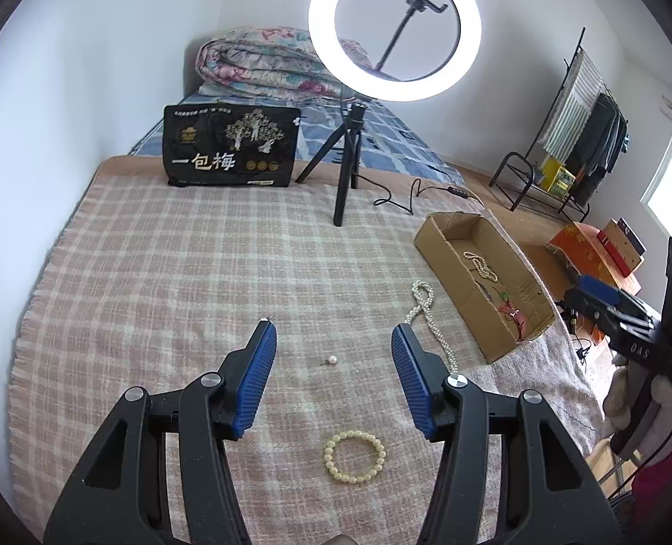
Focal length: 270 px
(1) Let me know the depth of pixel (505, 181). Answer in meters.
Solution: In this image, the depth of pixel (505, 181) is roughly 1.99 meters.
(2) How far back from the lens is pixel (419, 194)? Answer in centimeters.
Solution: The distance from the camera to pixel (419, 194) is 60 centimeters.
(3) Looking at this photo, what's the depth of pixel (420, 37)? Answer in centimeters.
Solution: The z-distance from the camera to pixel (420, 37) is 111 centimeters.
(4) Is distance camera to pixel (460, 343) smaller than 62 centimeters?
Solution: Yep
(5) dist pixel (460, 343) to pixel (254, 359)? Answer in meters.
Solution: The Euclidean distance from pixel (460, 343) to pixel (254, 359) measures 0.33 meters.
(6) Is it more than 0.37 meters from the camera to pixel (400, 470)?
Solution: Nope
